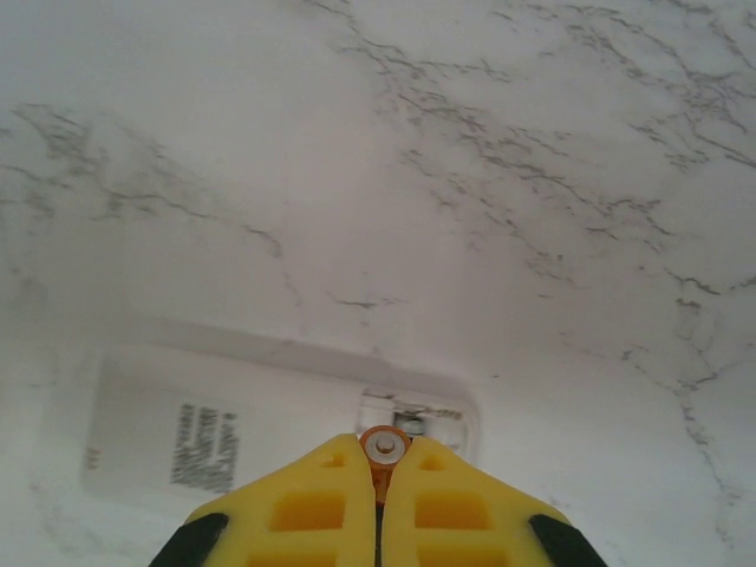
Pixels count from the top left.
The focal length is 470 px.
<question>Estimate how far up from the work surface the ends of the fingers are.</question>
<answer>About 6.2 centimeters.</answer>
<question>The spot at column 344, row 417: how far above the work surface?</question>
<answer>About 1.6 centimeters.</answer>
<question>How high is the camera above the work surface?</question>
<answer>About 15.7 centimeters.</answer>
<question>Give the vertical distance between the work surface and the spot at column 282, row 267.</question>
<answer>About 0.0 centimeters.</answer>
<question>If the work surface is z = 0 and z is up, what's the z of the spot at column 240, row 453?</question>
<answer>About 1.8 centimeters.</answer>
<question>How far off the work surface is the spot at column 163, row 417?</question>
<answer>About 1.7 centimeters.</answer>
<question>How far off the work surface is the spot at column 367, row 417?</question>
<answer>About 1.5 centimeters.</answer>
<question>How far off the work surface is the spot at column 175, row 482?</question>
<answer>About 1.7 centimeters.</answer>
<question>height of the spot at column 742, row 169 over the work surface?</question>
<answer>About 0.0 centimeters.</answer>
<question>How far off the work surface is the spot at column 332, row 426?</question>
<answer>About 1.6 centimeters.</answer>
